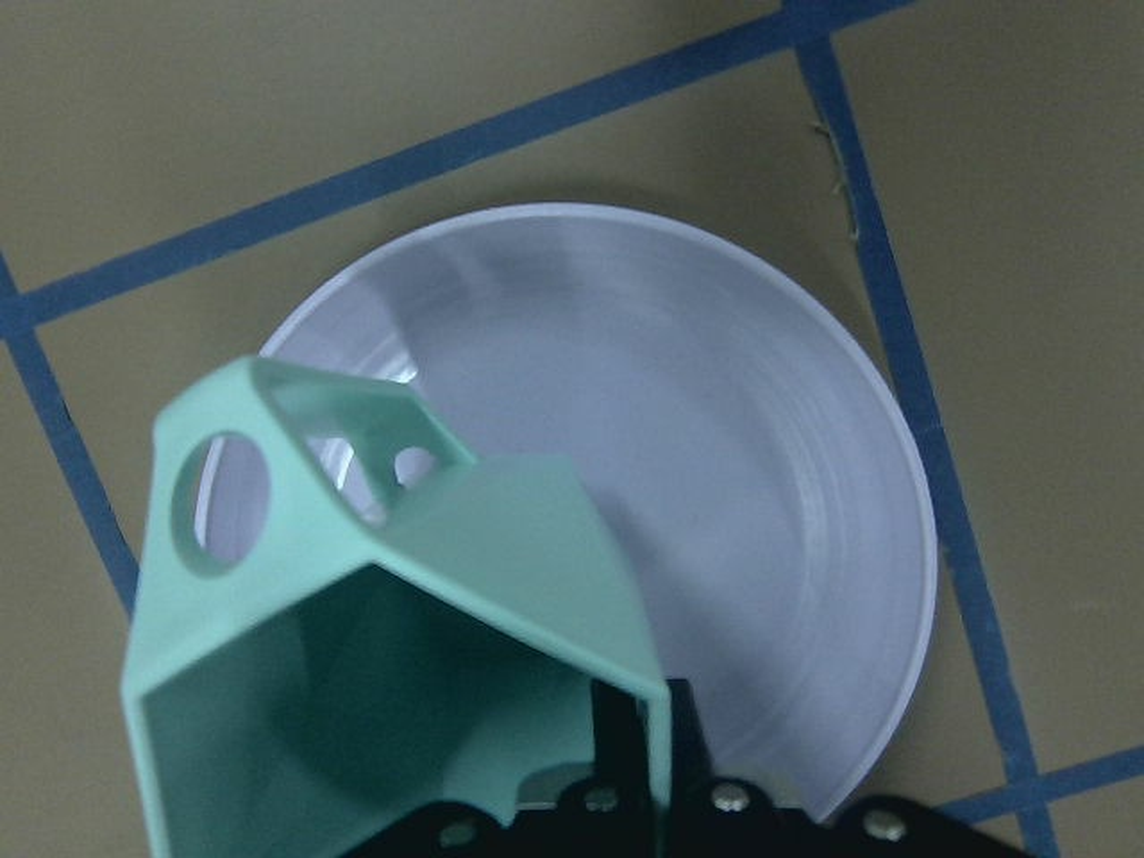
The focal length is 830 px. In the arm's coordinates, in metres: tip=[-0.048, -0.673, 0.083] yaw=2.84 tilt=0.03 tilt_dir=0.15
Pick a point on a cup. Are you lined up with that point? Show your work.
Cup: at (395, 628)
Spot straight below the gripper: (629, 589)
Gap right in the image ≈ -0.060 m
Gap up in the image ≈ 0.002 m
Image right, in the arm's axes = (cos(yaw), sin(yaw)) = (cos(2.84), sin(2.84)) = (-0.955, 0.297)
Image up, in the arm's axes = (-sin(yaw), cos(yaw)) = (-0.297, -0.955)
Move = gap right × image right + gap up × image up = -0.060 × (-0.955, 0.297) + 0.002 × (-0.297, -0.955) = (0.057, -0.020) m
Goal = tip + move = (-0.048, -0.673) + (0.057, -0.020) = (0.009, -0.693) m
Distance to move = √(0.057² + (-0.020)²) = 0.060 m
Lined up (within 0.02 m)? 0.060 ≥ 0.02, so no
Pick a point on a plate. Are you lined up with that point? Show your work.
Plate: at (717, 431)
Spot straight below the gripper: (629, 589)
Gap right in the image ≈ 0.025 m
Gap up in the image ≈ 0.047 m
Image right, in the arm's axes = (cos(yaw), sin(yaw)) = (cos(2.84), sin(2.84)) = (-0.955, 0.297)
Image up, in the arm's axes = (-sin(yaw), cos(yaw)) = (-0.297, -0.955)
Move = gap right × image right + gap up × image up = 0.025 × (-0.955, 0.297) + 0.047 × (-0.297, -0.955) = (-0.038, -0.037) m
Goal = tip + move = (-0.048, -0.673) + (-0.038, -0.037) = (-0.086, -0.710) m
Distance to move = √((-0.038)² + (-0.037)²) = 0.053 m
Lined up (within 0.02 m)? 0.053 ≥ 0.02, so no
